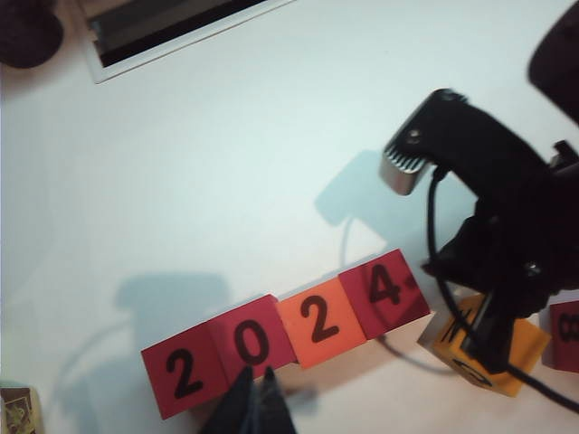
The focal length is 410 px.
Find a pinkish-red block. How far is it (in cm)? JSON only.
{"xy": [384, 296], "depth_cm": 29.7}
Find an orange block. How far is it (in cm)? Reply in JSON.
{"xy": [318, 316], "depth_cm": 29.6}
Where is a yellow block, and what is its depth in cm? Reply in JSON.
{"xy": [529, 343], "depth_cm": 28.2}
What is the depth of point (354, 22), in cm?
42.1
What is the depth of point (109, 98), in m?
0.41
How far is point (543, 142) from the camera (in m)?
0.37
